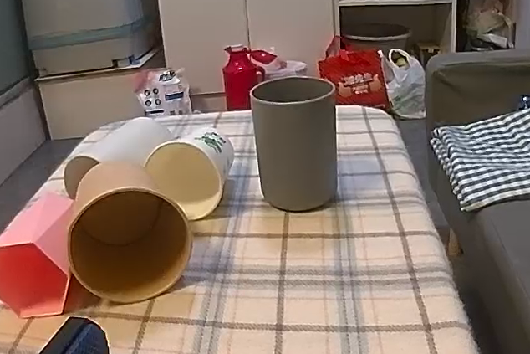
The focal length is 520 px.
> If the column index for the tan cup seen at (129,233) were accidentally copied from the pink hexagonal cup seen at (29,254), would it be too small or too large, with columns numbered left to right?
1: too large 2: too small
2
> If I nudge the pink hexagonal cup seen at (29,254) closer to the tan cup seen at (129,233), which way does it travel in the photo, right or left?
1: right 2: left
1
> If the grey cup seen at (294,143) started tipping sideways toward the cream cup seen at (192,171), which side of the grey cup seen at (294,143), right or left as the camera sees it, would need a brace?
1: left 2: right
1
> If someone viewed this photo upside down, would the cream cup seen at (192,171) look lower than the pink hexagonal cup seen at (29,254) to them?
1: yes 2: no
1
